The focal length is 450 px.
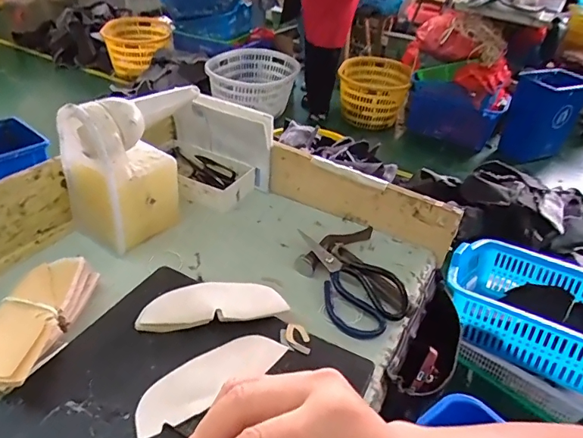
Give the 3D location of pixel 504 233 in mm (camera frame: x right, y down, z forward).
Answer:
(891, 62, 1868)

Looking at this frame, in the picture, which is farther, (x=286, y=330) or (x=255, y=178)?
(x=255, y=178)

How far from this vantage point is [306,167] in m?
0.74

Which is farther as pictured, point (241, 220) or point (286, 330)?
point (241, 220)

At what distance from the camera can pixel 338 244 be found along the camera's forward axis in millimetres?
661

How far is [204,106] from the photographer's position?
0.75 meters

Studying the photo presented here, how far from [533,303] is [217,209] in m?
1.12

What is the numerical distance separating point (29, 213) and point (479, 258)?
4.169 feet

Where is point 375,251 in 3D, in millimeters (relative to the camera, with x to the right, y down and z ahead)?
(129, 49, 685)

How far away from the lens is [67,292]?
51.9 cm

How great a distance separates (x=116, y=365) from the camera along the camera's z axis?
46.4 cm

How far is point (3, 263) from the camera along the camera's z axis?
2.013 feet

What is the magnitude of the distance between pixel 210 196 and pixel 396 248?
1.025ft

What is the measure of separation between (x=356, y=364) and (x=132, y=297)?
279 millimetres

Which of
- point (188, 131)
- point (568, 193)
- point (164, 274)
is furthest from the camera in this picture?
point (568, 193)

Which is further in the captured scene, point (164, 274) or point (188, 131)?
point (188, 131)

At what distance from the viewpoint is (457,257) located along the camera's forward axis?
1.37m

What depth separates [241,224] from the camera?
0.72 m

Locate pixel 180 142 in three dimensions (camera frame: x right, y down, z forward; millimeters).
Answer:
(-211, -146, 848)

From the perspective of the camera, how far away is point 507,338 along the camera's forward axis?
3.832 ft

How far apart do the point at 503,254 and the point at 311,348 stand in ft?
3.77

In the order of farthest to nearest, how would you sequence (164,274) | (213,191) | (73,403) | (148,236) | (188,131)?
(188,131) > (213,191) > (148,236) > (164,274) > (73,403)

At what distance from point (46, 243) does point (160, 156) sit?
0.697 ft
